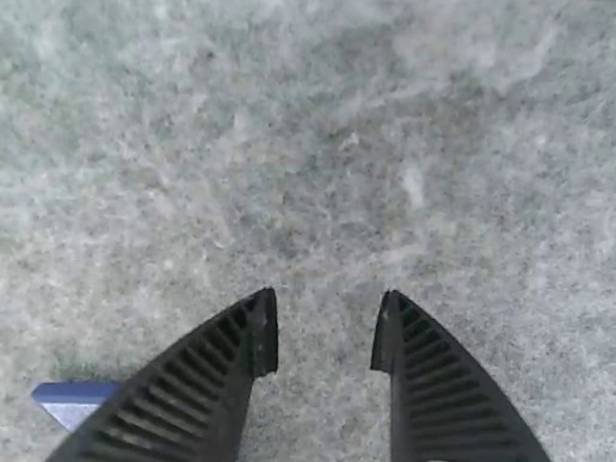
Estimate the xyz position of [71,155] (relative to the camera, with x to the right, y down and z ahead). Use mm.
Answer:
(-56, -18, 129)

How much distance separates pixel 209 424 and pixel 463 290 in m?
0.075

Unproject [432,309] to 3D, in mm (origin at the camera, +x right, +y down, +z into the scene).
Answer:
(32, 20, 139)

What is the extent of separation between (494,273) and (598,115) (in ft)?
0.149

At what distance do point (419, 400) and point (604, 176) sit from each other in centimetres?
7.8

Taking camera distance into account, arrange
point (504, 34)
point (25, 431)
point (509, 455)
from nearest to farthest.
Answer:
point (509, 455) < point (504, 34) < point (25, 431)

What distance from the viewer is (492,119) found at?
12.8cm

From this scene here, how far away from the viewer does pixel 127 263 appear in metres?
0.135

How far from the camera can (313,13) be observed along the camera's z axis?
0.400ft

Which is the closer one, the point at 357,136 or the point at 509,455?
the point at 509,455

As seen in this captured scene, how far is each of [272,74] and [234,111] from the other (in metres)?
0.012

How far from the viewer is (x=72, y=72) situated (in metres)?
0.124

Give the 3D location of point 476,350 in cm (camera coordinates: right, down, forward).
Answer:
(4.5, 3.1, 14.2)

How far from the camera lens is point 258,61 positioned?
12.4 centimetres

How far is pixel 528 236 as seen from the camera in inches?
5.30

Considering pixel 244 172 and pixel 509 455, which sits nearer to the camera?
pixel 509 455

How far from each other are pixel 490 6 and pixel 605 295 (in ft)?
0.257

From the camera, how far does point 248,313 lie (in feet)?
0.379

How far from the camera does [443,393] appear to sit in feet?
0.314

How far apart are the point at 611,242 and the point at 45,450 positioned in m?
0.157

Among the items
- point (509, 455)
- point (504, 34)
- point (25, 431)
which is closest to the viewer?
point (509, 455)

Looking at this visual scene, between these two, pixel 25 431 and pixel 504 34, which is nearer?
pixel 504 34

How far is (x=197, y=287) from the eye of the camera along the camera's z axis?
136 mm
